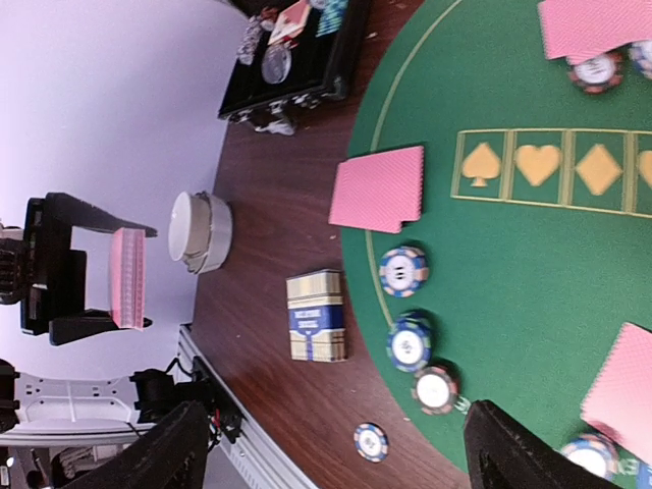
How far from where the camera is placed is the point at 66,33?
421 mm

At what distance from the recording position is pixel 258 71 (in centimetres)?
51.0

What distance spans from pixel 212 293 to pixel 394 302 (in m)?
0.401

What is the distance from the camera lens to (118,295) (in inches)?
7.41

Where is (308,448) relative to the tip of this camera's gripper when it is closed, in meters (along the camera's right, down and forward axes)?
(-0.029, 0.189, 0.266)

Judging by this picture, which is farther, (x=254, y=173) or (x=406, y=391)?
(x=254, y=173)

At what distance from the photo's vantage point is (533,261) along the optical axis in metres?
0.206

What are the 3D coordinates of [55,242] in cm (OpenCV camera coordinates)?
(-20.1, 0.1, 19.7)

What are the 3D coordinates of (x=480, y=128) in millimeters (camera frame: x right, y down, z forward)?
(116, -88, 243)

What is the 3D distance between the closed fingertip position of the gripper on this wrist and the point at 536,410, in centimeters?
17.8

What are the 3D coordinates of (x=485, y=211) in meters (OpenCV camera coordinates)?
(0.114, -0.023, 0.237)

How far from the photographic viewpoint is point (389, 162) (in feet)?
0.978

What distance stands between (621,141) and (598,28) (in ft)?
0.283

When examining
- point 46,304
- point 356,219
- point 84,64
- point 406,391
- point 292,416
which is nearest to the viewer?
point 46,304

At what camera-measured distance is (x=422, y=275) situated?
0.263 metres

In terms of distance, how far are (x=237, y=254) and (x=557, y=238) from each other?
44.2 centimetres

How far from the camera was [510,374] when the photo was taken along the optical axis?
20.7 centimetres

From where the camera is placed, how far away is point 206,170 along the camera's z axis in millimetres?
667

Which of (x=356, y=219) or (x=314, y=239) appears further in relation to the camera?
(x=314, y=239)

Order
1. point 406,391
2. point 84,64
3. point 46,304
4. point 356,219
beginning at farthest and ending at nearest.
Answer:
point 84,64, point 356,219, point 406,391, point 46,304

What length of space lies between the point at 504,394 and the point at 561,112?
20.3cm

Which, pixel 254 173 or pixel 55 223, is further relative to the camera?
pixel 254 173

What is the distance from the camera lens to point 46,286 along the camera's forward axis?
0.185m

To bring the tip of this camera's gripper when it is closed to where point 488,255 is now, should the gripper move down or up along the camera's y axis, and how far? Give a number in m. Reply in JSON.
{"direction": "up", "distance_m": 0.045}

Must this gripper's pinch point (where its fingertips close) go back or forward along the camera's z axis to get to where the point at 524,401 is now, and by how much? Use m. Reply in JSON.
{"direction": "forward", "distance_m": 0.103}

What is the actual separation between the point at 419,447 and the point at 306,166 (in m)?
0.329

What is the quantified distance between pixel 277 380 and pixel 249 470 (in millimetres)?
191
